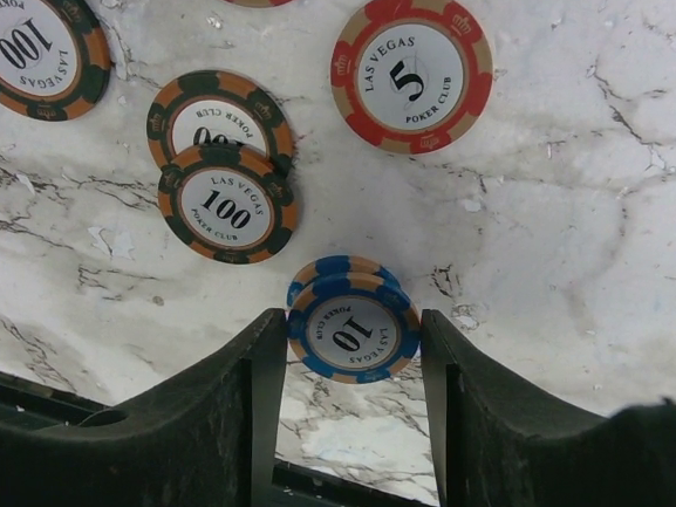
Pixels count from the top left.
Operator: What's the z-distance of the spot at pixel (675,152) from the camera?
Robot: The spot at pixel (675,152) has a depth from the camera of 5.1in.
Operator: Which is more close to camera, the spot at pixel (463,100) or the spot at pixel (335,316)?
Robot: Checking the spot at pixel (463,100) against the spot at pixel (335,316), the one with less depth is the spot at pixel (463,100).
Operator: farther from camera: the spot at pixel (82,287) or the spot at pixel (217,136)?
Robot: Of the spot at pixel (82,287) and the spot at pixel (217,136), the more distant from the viewpoint is the spot at pixel (82,287).
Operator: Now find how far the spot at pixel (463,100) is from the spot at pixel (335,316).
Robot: The spot at pixel (335,316) and the spot at pixel (463,100) are 2.7in apart.
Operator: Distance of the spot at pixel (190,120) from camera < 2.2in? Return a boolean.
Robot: false
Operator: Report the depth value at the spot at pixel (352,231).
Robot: Seen from the camera, the spot at pixel (352,231) lies at a depth of 6.1in.
